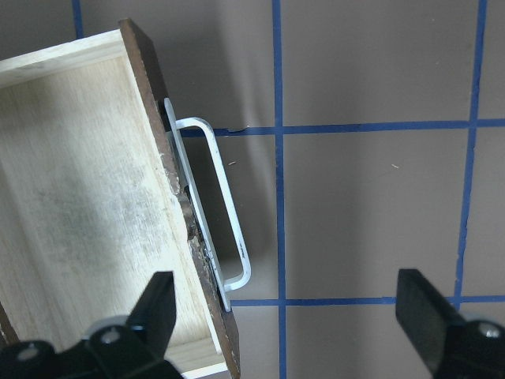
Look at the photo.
Give the distance from the end effector fingertips to the drawer at 87,197. (in cm) Spell it out. Answer: twenty-seven centimetres
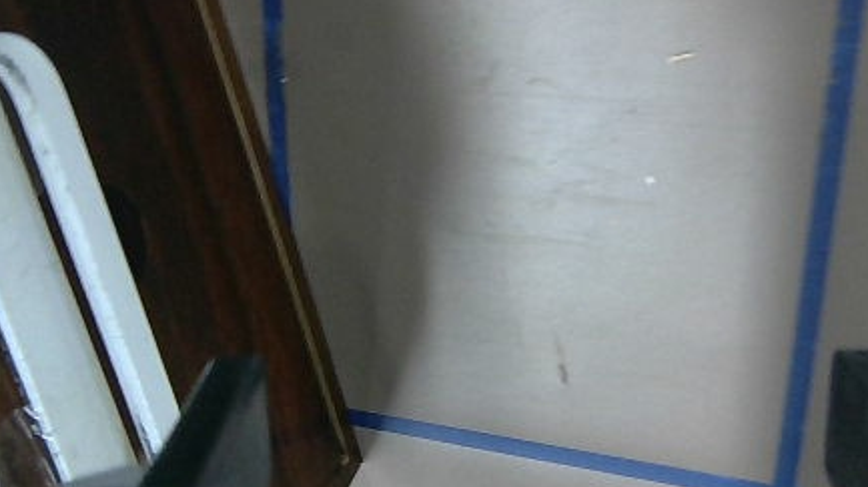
Give the distance from the end effector fingertips to the handle at 11,251. (in cm) Spell it out. Answer: nineteen centimetres
